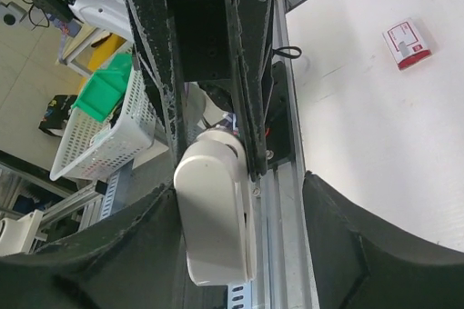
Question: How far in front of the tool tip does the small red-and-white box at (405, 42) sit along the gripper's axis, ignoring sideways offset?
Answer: 28.8 cm

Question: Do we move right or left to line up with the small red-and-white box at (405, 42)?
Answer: Right

